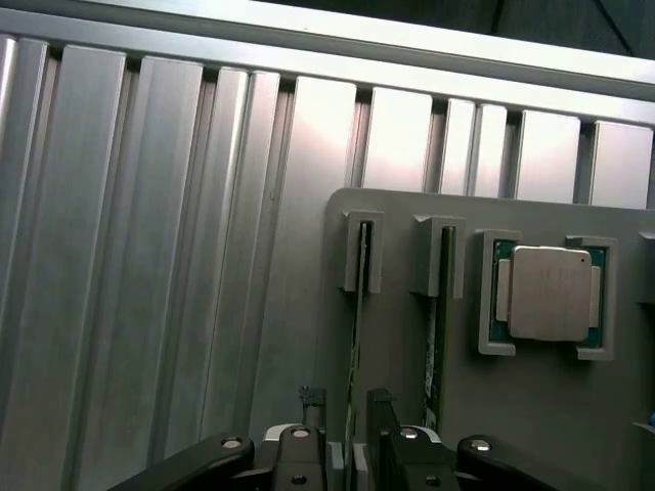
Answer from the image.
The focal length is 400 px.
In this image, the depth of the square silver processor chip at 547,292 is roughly 184 millimeters.
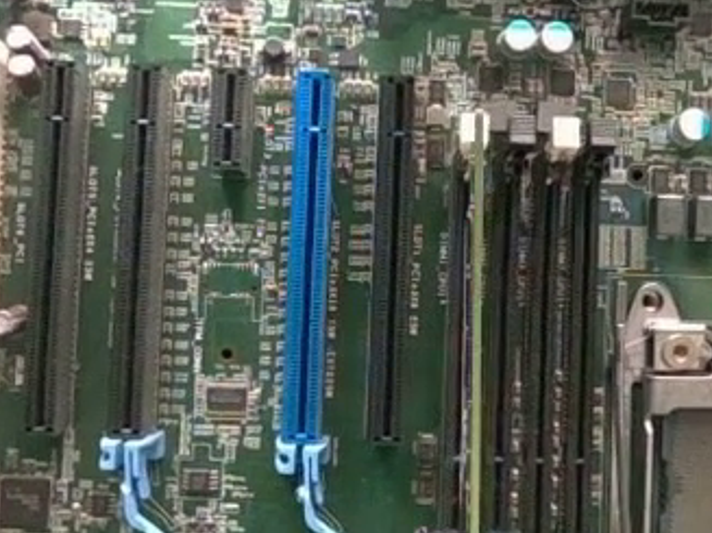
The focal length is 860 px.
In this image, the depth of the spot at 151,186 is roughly 211 millimeters.
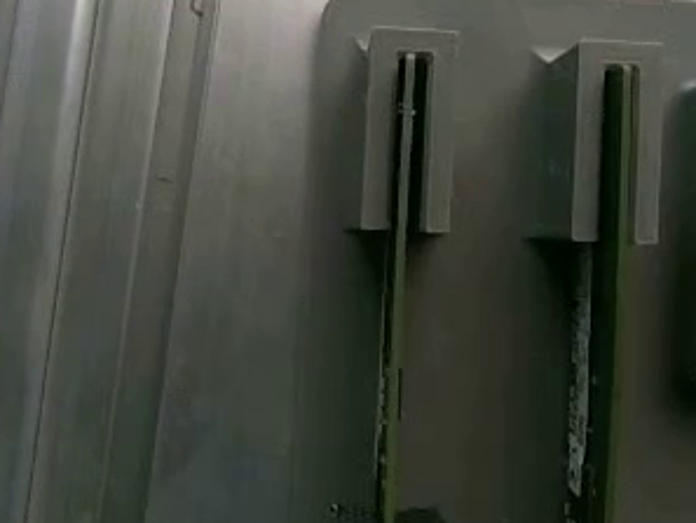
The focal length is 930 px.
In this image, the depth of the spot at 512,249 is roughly 182 millimeters.
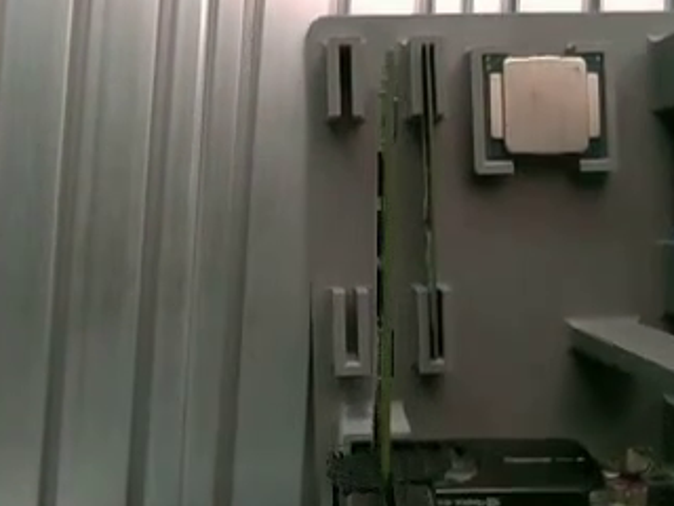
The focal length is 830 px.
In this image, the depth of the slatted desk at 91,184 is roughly 379 millimeters.
